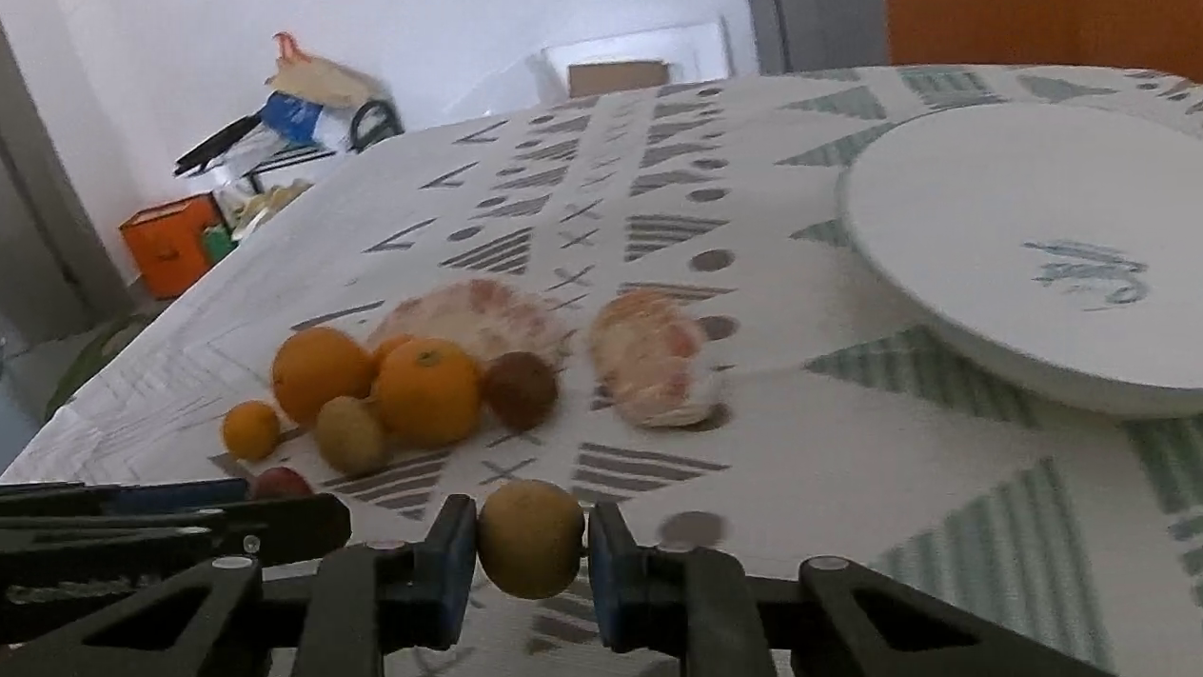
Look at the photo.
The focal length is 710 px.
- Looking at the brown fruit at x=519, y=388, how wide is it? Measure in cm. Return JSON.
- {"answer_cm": 2.5}
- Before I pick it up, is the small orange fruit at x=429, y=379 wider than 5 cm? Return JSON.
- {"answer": false}
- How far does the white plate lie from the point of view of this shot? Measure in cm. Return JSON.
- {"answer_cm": 21.9}
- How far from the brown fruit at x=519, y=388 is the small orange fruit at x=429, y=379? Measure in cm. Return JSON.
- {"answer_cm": 3.0}
